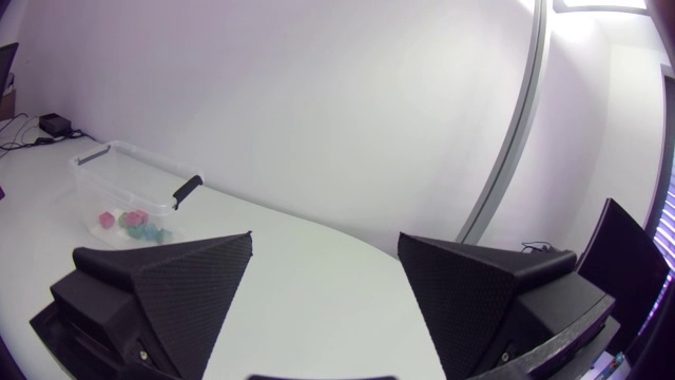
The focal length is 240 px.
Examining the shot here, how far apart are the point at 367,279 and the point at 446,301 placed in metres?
0.607

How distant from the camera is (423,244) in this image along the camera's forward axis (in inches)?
3.20

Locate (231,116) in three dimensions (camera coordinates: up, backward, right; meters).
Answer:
(0.193, -0.699, -0.305)

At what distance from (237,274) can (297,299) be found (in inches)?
17.44

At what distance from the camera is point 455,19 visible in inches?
24.03

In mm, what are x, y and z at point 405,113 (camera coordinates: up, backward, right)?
(207, -724, 249)

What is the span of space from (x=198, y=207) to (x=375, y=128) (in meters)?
0.595

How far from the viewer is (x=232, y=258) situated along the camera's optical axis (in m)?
0.081

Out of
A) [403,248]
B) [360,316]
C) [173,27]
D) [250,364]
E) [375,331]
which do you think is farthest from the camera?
[173,27]

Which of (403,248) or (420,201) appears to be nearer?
(403,248)

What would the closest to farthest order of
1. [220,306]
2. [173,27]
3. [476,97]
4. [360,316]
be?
[220,306] < [360,316] < [173,27] < [476,97]

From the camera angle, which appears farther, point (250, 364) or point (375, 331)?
point (375, 331)

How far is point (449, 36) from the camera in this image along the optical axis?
634 mm

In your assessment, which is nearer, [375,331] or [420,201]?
[375,331]

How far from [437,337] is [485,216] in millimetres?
676

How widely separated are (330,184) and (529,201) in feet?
3.242

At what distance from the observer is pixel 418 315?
0.521 m

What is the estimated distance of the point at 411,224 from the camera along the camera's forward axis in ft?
2.845

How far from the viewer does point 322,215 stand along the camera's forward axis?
2.726 ft

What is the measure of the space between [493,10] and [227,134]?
3.586 ft

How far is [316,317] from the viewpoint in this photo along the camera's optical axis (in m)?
0.437

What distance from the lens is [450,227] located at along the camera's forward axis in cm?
88.5

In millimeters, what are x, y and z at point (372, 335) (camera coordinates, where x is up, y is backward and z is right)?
(-336, -427, 96)
